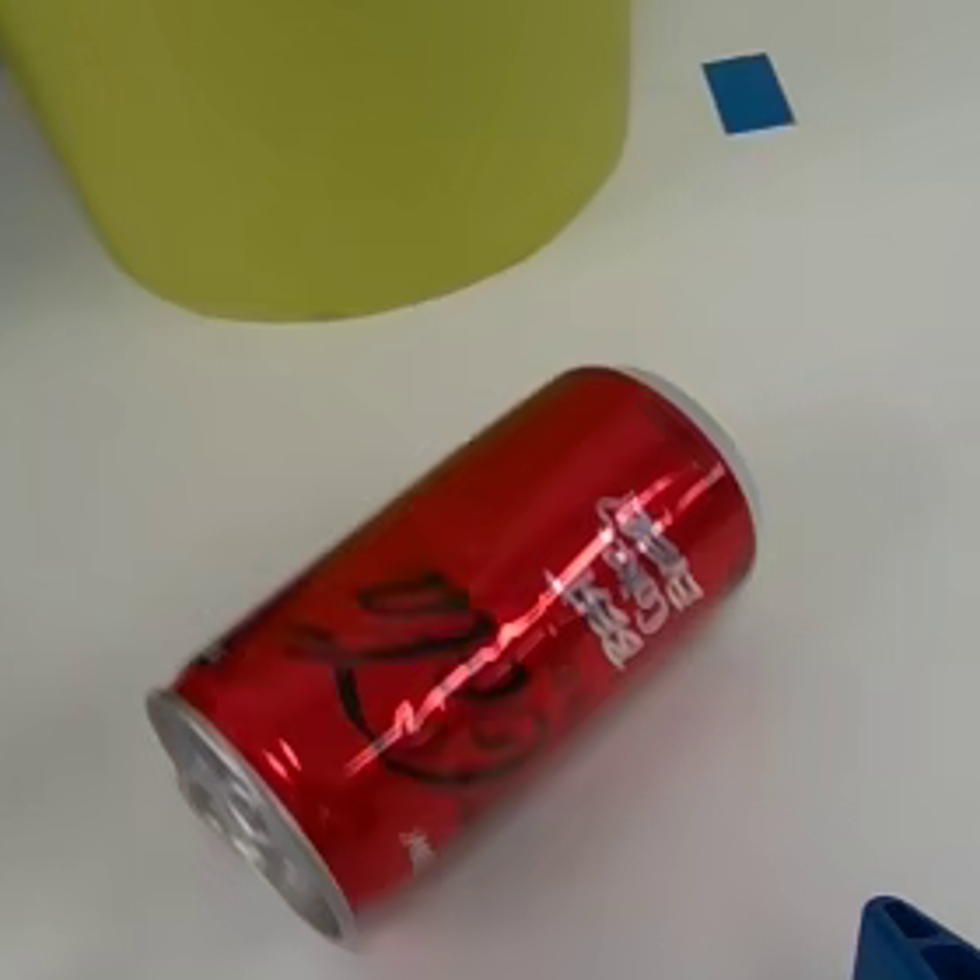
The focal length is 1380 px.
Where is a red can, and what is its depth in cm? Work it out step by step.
Position in the image: (355, 729)
Opposite edges: (372, 522), (562, 738)
Size in the image = √((562 − 372)² + (738 − 522)²) = 288 px
Real size ≈ 4.8 cm
Depth = focal length × real size ÷ size in the image = 1380 × 4.8 ÷ 288 = 23.0 cm
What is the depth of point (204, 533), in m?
0.311
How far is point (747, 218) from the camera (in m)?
0.350
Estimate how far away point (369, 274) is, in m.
0.342
